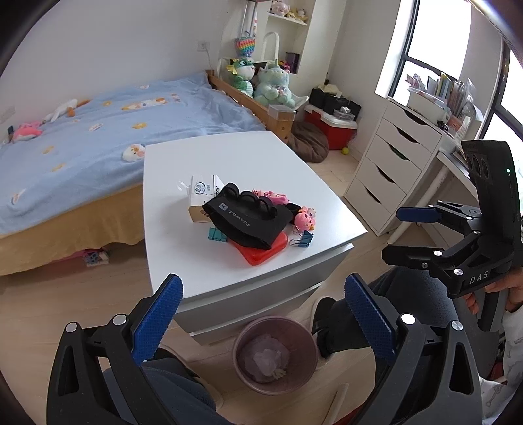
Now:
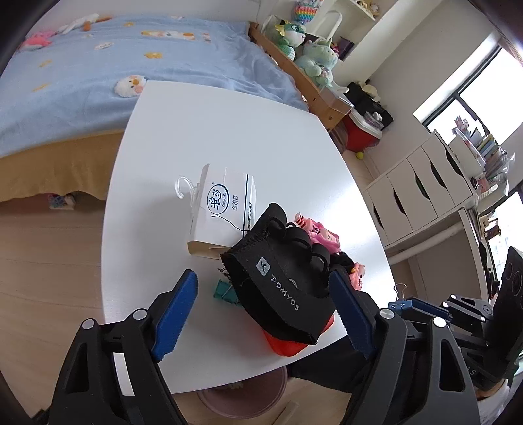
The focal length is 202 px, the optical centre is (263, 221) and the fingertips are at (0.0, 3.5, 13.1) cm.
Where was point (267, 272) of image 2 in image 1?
[226, 209]
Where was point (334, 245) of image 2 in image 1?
[280, 199]
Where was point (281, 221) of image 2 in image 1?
[234, 189]
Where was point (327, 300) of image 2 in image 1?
[272, 222]
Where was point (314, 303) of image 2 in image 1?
[262, 223]
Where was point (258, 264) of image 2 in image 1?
[220, 205]
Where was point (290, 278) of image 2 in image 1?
[245, 214]
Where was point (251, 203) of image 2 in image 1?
[217, 186]
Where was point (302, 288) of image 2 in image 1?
[253, 217]
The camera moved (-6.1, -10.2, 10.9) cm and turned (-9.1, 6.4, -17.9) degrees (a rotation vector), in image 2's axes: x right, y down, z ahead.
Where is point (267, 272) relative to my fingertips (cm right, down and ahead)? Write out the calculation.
Same point in image 1: (226, 209)
Lens distortion: small
With the camera's turn undone = (226, 209) rotated by (9.1, -6.4, 17.9) degrees = (212, 161)
Shift in y = 161 - 272 = -111 px
Pixels from centre = 161 - 221 = -60 px
Depth = (focal length · move down - pixels from centre · move ahead) / shift = (202 · (-10.2) - (-60) · 10.9) / (-111) = (-2060.4 - (-654)) / (-111) = -1406.4 / (-111) = 12.7 cm
Right of the camera = (x - centre x) · depth / focal length = (267 - 263) · 12.7 / 202 = 0.3 cm
Down from the camera = (y - centre y) · depth / focal length = (272 - 221) · 12.7 / 202 = 3.2 cm
Offset = (right, down, depth) - fingertips = (0.3, 3.2, 12.7) - (0.0, 3.5, 13.1) = (0.3, -0.3, -0.4) cm
If I closed now, would that point be between the fingertips? yes
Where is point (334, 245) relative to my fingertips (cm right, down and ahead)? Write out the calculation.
Same point in image 1: (280, 199)
Lens distortion: small
With the camera's turn undone = (280, 199) rotated by (9.1, -6.4, 17.9) degrees = (269, 169)
Shift in y = 169 - 245 = -76 px
Pixels from centre = 169 - 221 = -52 px
Depth = (focal length · move down - pixels from centre · move ahead) / shift = (202 · (-10.2) - (-52) · 10.9) / (-76) = (-2060.4 - (-566.8)) / (-76) = -1493.6 / (-76) = 19.7 cm
Right of the camera ≈ 7.2 cm
Down from the camera ≈ 2.4 cm
Offset = (right, down, depth) - fingertips = (7.2, 2.4, 19.7) - (0.0, 3.5, 13.1) = (7.2, -1.1, 6.6) cm
If I closed now, would that point be between the fingertips? no
